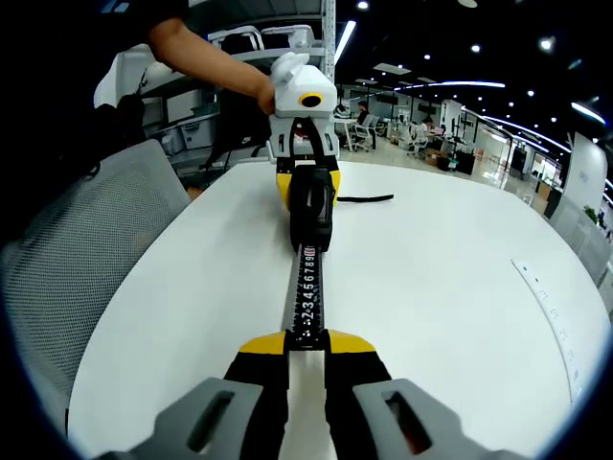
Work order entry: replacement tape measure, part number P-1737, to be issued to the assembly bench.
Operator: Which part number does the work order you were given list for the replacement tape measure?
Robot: P-1737
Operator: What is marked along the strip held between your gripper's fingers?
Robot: It has a row of pale numbers printed along a dark background.
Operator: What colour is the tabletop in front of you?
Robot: The tabletop is white.
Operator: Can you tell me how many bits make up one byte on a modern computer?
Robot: Eight bits
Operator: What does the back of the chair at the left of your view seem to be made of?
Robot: It seems to be made of a woven mesh fabric.
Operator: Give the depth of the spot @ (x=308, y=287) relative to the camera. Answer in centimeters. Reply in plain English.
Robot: Looks like 15.7 cm.
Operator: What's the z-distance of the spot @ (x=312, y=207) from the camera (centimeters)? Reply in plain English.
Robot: Around 19.6 cm.
